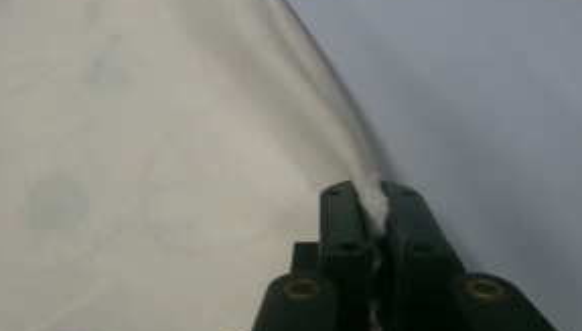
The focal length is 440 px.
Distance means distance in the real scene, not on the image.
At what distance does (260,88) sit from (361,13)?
0.048 meters

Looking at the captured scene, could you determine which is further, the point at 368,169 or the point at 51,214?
the point at 51,214

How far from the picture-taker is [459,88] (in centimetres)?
14.3

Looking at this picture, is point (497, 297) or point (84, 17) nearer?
point (497, 297)

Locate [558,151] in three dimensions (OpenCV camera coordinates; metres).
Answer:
(0.081, -0.004, 0.127)

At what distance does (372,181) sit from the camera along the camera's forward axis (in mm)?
106

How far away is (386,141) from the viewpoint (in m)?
0.138

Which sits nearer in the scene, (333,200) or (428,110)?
(333,200)

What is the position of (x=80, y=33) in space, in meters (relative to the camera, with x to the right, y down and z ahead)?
(-0.086, -0.053, 0.190)

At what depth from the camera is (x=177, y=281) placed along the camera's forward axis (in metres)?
0.125

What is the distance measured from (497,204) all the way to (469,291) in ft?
0.209

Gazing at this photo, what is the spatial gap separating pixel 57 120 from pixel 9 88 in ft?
0.096

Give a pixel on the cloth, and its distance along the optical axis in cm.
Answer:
(98, 137), 16.9 cm

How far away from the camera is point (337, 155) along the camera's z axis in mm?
123

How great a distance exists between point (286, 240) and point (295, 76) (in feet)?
0.190

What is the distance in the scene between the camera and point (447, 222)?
12.3 centimetres

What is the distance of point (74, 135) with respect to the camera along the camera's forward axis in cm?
17.1

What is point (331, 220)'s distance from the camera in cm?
8.8
